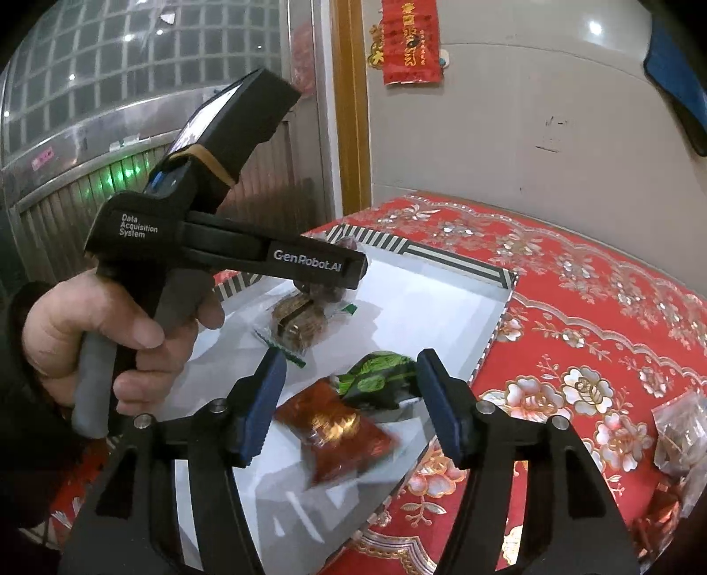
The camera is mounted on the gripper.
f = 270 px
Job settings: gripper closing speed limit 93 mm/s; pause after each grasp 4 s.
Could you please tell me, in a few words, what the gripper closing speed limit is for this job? 93 mm/s
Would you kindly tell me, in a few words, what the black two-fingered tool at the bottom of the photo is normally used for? Gripping and picking up objects
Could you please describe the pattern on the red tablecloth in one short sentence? It has a floral pattern with pale flowers and scalloped, lace-like bands.
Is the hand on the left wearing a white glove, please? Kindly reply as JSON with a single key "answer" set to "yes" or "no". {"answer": "no"}
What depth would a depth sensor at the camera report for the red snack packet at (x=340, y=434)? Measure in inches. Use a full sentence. From where the picture was taken, the red snack packet at (x=340, y=434) is about 4.9 inches away.
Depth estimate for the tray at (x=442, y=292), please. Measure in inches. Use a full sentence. The tray at (x=442, y=292) has a depth from the camera of 10.5 inches.
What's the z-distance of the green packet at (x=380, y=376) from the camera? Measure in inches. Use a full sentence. Looking through the camera, the green packet at (x=380, y=376) is about 5.8 inches away.
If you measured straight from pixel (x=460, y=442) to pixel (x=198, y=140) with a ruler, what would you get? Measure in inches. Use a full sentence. In the real scene, pixel (x=460, y=442) and pixel (x=198, y=140) are separated by 5.6 inches, point to point.
